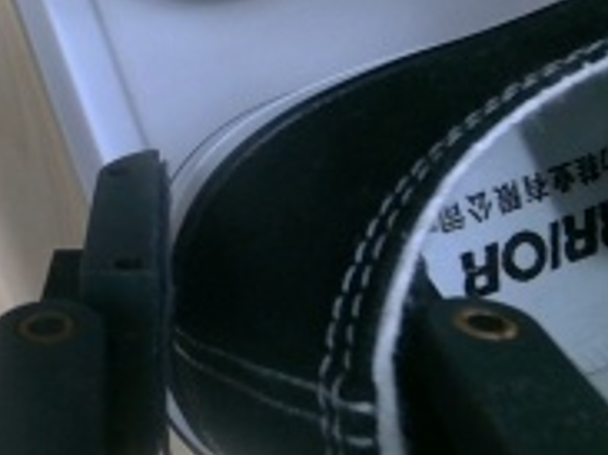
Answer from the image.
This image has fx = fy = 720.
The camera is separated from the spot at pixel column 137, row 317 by 8.1 centimeters.
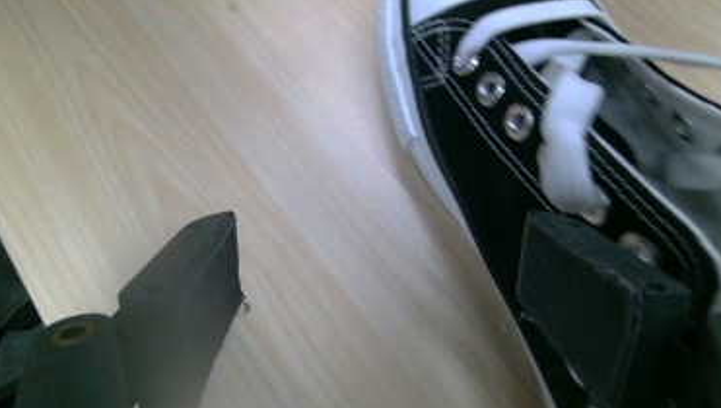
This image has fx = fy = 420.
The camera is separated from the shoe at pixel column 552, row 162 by 9.8 centimeters.
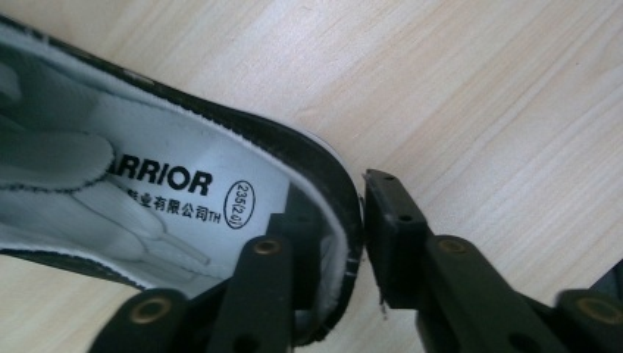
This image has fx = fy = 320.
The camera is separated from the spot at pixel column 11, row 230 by 11.8 centimeters.
